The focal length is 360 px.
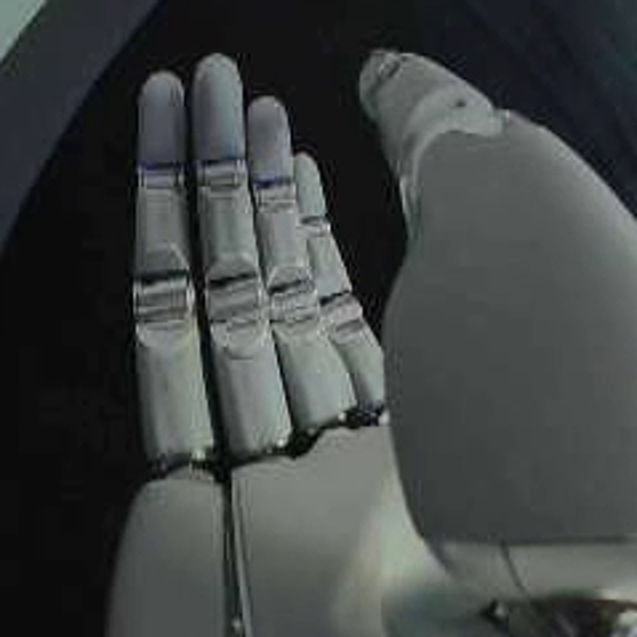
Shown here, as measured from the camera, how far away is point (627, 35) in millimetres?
1050

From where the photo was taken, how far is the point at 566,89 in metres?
0.869

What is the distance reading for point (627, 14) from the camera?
1.079 metres

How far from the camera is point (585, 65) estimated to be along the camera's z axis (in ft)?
3.005

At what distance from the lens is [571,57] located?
0.895m

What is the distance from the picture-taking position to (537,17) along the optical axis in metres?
0.861

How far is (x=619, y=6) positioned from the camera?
1.058 m

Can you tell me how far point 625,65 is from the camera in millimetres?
1008
